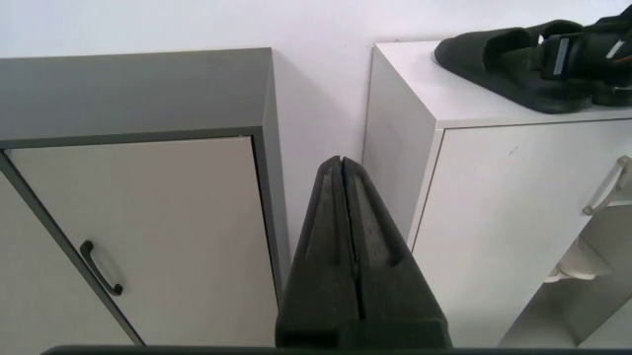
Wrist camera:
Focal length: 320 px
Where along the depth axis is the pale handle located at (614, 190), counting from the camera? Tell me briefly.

Depth: 15.6 in.

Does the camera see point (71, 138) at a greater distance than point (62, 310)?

No

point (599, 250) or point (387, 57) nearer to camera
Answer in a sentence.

That would be point (387, 57).

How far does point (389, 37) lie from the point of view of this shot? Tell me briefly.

Close to 20.9 in.

